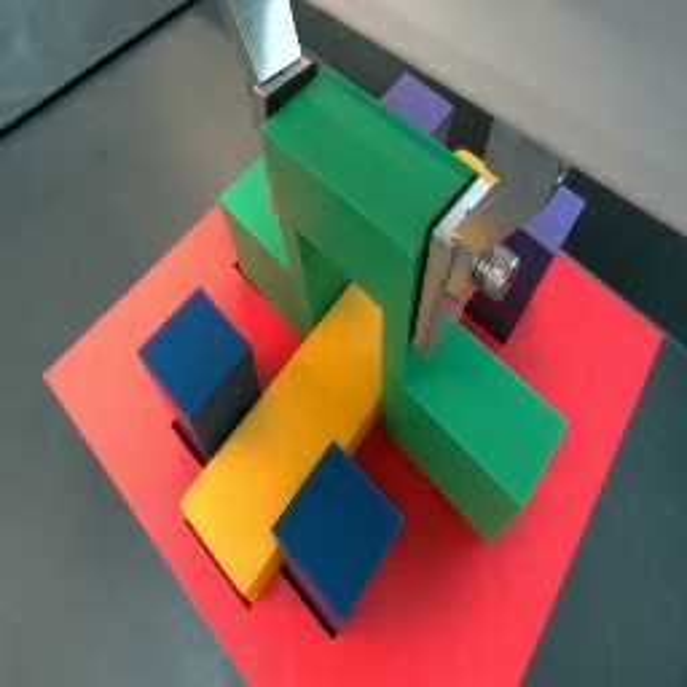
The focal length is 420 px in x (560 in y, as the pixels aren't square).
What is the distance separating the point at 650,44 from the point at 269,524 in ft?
0.473

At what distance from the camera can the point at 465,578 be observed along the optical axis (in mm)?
177

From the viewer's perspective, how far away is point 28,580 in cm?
21.9

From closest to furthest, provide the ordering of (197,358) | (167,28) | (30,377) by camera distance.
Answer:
(197,358)
(30,377)
(167,28)

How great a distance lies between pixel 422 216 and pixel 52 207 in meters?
0.311

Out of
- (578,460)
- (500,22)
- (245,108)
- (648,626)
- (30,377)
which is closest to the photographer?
(500,22)

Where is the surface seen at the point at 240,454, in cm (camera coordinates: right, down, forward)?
(-3.7, 3.3, 16.4)

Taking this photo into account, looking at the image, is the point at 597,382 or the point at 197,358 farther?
the point at 597,382

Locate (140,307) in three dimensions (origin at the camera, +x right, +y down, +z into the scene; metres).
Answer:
(-0.103, -0.014, 0.221)

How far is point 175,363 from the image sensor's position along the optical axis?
0.486 feet

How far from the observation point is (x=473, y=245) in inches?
4.22

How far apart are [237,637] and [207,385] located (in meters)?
0.080

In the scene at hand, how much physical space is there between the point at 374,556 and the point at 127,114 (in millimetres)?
350

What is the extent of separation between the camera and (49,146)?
1.095 ft

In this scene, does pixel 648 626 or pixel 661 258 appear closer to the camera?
pixel 648 626

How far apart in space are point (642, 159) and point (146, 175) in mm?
337

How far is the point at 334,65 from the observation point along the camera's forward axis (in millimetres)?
392

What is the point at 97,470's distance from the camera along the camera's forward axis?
241mm

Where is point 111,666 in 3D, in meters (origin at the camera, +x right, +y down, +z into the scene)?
(-0.112, 0.121, 0.207)

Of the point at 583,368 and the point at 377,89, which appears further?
the point at 377,89

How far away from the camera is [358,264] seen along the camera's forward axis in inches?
5.27

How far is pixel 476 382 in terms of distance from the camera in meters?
0.157

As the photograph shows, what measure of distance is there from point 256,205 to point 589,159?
6.17 inches
